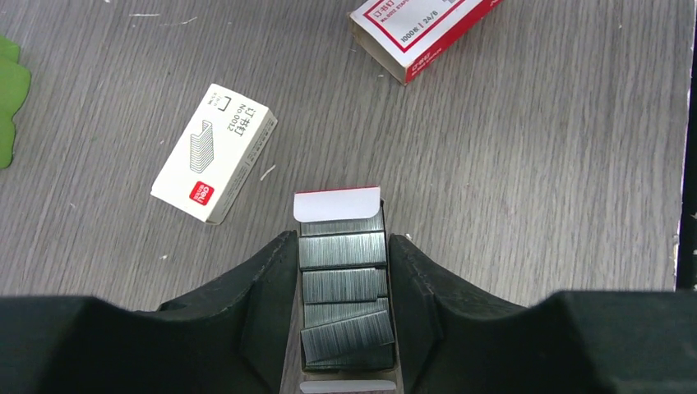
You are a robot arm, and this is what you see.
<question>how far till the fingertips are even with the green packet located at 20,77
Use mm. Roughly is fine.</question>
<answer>approx. 83 mm</answer>
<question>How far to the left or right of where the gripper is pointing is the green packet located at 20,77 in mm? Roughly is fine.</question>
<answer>167 mm left</answer>
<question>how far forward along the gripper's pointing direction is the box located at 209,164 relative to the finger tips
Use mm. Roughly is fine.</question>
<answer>approx. 25 mm</answer>
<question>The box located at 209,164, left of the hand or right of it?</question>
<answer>left</answer>
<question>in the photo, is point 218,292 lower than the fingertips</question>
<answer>yes</answer>
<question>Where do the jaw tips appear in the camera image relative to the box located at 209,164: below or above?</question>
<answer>below</answer>
